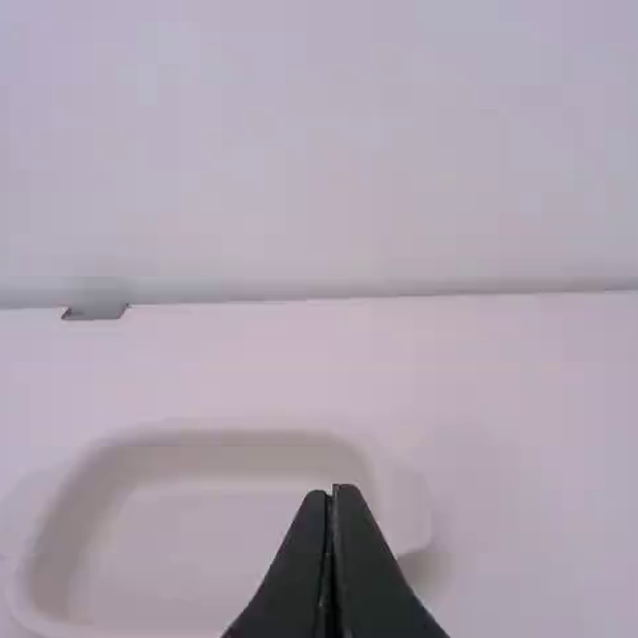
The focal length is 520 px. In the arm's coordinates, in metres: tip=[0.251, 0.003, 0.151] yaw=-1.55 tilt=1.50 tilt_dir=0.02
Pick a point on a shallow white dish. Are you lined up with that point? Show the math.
Shallow white dish: at (152, 537)
Spot straight below the gripper: below the image
Error right in the image ~ -0.114 m
Error up in the image ~ 0.144 m
Image right, in the arm's axes = (cos(yaw), sin(yaw)) = (cos(-1.55), sin(-1.55)) = (0.021, -1.000)
Image up, in the arm's axes = (-sin(yaw), cos(yaw)) = (1.000, 0.021)
Move = error right * image right + error up * image up = -0.114 * (0.021, -1.000) + 0.144 * (1.000, 0.021) = (0.142, 0.117) m
Target = tip + move = (0.251, 0.003) + (0.142, 0.117) = (0.393, 0.120) m
Length of the move = sqrt(0.142**2 + 0.117**2) = 0.184 m
Lined up (within 0.02 m)? 0.184 >= 0.02, so no
